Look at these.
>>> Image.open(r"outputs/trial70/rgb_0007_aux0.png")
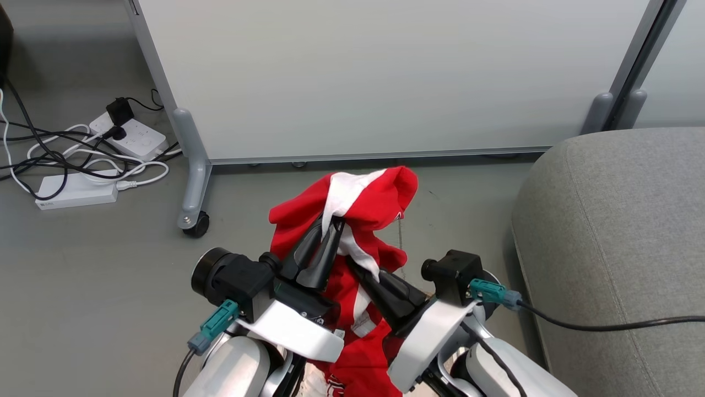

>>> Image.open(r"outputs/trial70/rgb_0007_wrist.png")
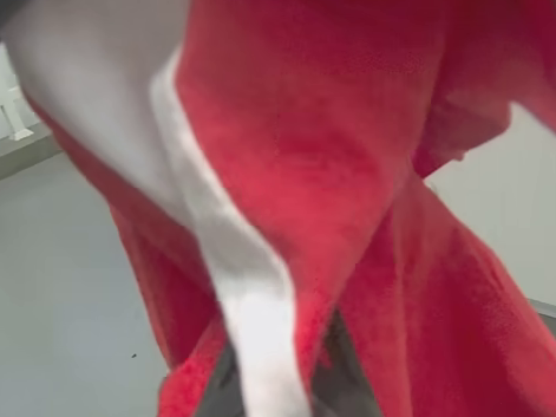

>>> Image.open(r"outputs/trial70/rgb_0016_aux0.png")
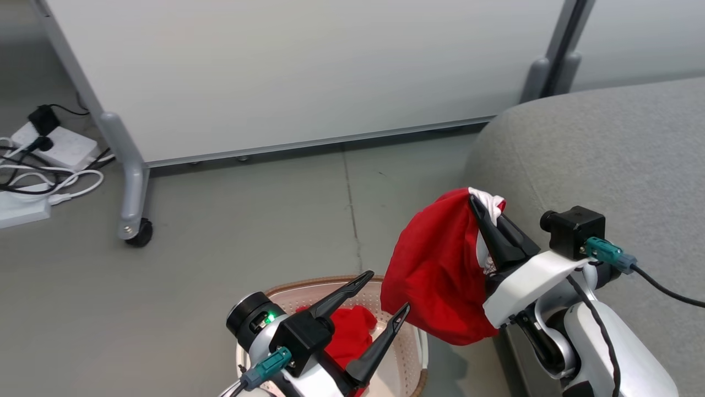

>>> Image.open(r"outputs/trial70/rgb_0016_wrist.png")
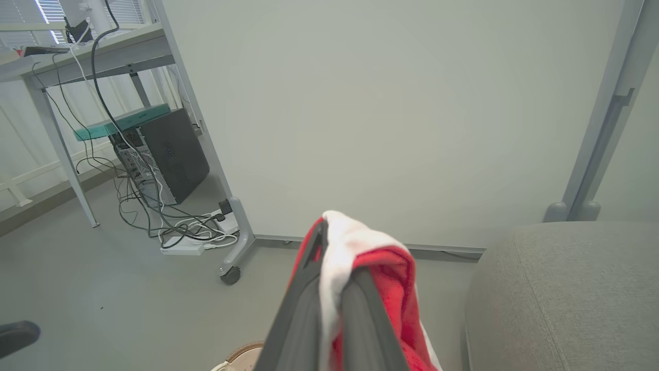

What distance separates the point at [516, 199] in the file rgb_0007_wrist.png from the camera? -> 77.4 centimetres
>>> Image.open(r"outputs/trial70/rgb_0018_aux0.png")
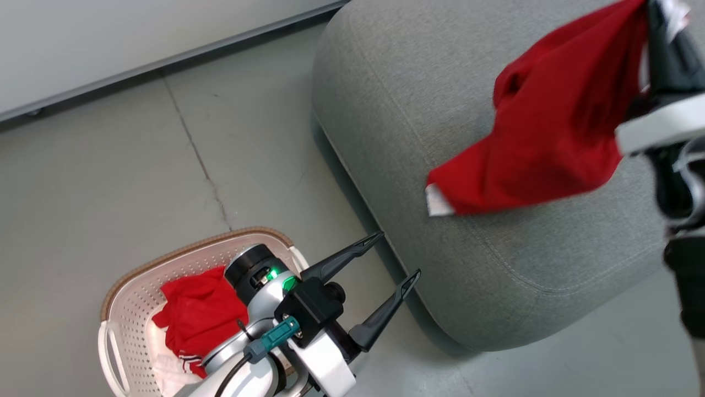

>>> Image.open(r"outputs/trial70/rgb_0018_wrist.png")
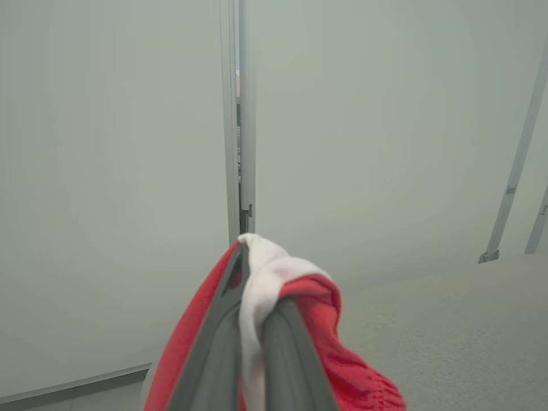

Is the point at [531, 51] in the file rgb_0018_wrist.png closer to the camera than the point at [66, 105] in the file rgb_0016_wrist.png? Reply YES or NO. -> YES
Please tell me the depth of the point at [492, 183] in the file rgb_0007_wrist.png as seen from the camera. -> 78.7 centimetres
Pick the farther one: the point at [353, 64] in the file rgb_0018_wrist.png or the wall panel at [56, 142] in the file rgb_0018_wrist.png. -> the point at [353, 64] in the file rgb_0018_wrist.png
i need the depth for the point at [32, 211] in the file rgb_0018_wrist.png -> 52.4 centimetres
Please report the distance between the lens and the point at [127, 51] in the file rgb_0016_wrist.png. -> 83.4 centimetres
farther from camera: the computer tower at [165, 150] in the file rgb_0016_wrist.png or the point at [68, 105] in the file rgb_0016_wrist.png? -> the point at [68, 105] in the file rgb_0016_wrist.png
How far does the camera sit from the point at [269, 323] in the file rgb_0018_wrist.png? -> 6.9 centimetres
